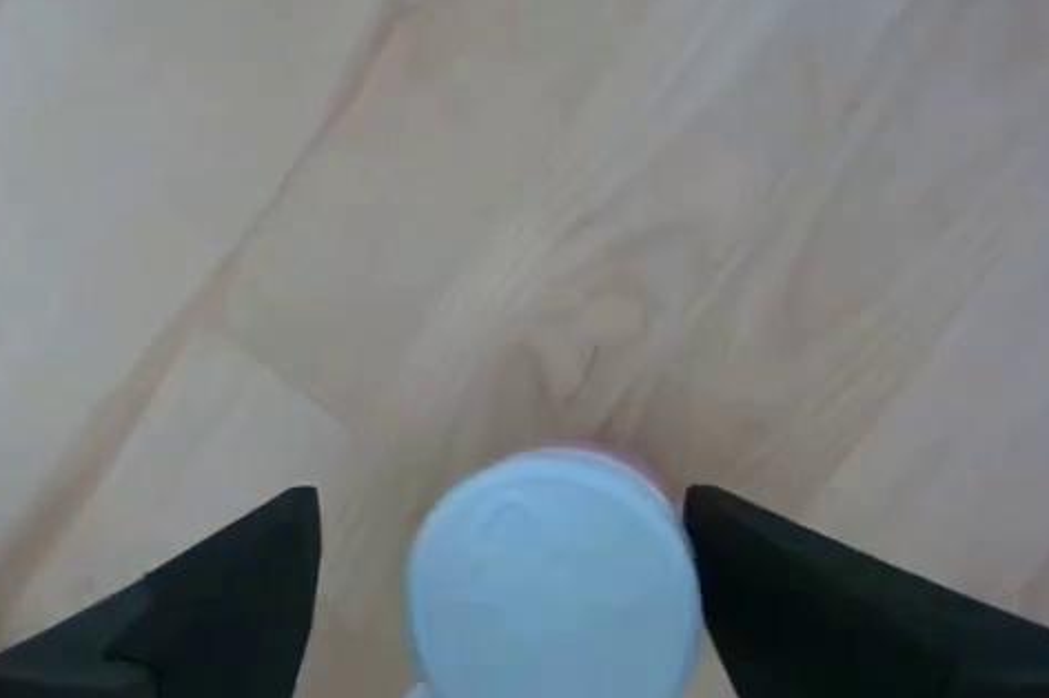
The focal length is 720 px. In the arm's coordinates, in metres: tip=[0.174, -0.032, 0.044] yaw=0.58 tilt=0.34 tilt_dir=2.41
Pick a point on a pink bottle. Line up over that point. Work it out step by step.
Pink bottle: at (551, 601)
Spot straight below the gripper: (507, 522)
Error right in the picture ≈ 0.006 m
Error up in the picture ≈ -0.006 m
Picture right, in the arm's axes = (cos(yaw), sin(yaw)) = (cos(0.58), sin(0.58)) = (0.836, 0.548)
Picture up, in the arm's axes = (-sin(yaw), cos(yaw)) = (-0.548, 0.836)
Move = error right × picture right + error up × picture up = 0.006 × (0.836, 0.548) + (-0.006) × (-0.548, 0.836) = (0.008, -0.002) m
Target = tip + move = (0.174, -0.032) + (0.008, -0.002) = (0.182, -0.034) m
Length of the move = √(0.008² + (-0.002)²) = 0.008 m
Lined up already (within 0.02 m)? 0.008 < 0.02, so yes
